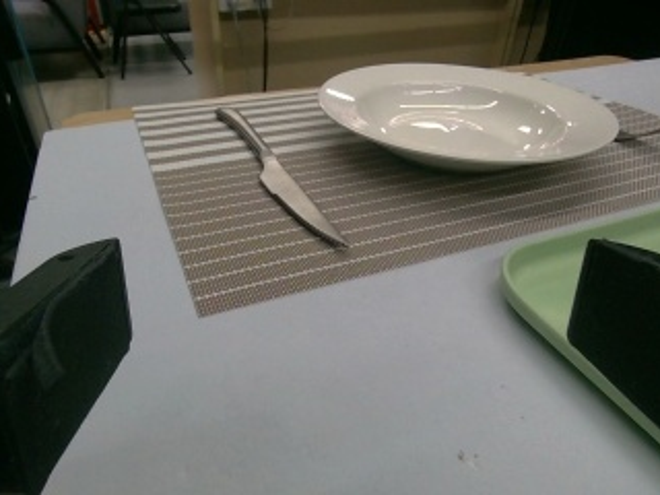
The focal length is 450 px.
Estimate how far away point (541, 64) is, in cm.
64.9
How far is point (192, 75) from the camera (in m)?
2.918
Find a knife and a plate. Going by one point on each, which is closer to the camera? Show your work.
Knife: pixel (281, 176), depth: about 30.5 cm
Plate: pixel (467, 112), depth: about 39.1 cm
Compare the depths: 30.5 < 39.1
Closer to the camera: knife
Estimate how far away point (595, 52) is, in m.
1.383
